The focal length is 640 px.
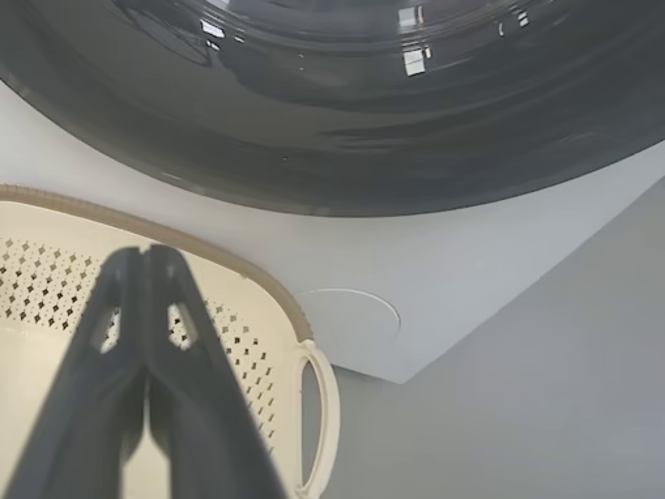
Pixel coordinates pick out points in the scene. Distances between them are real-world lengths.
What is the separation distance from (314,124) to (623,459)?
0.539 metres

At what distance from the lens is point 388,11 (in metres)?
0.350

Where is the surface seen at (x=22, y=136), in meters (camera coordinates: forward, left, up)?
(0.380, 0.197, 0.070)

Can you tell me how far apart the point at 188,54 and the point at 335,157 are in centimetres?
9.7

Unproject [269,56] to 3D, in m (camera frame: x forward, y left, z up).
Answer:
(0.332, 0.031, 0.100)

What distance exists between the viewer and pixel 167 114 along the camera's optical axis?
33.0cm

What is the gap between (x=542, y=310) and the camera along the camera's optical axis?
821 millimetres

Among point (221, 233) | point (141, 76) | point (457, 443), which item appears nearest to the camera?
point (141, 76)

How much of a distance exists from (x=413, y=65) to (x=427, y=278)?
8.29 inches

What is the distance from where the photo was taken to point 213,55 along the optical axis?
1.051 feet

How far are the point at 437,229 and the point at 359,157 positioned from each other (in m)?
0.134

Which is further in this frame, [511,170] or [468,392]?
[468,392]

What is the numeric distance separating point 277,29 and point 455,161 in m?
0.116

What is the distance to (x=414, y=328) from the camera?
0.568 m

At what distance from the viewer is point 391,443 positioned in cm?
60.1

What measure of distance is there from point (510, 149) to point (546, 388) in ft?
1.451

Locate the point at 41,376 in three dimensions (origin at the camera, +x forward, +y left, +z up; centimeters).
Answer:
(48.2, 22.3, -10.3)

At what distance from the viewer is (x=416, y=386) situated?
2.147 ft

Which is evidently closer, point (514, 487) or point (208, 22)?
point (208, 22)

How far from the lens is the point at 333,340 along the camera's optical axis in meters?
0.581

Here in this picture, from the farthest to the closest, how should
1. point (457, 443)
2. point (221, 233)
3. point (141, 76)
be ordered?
point (457, 443) > point (221, 233) > point (141, 76)

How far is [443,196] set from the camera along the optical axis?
378mm

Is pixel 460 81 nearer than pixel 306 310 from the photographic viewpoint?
Yes
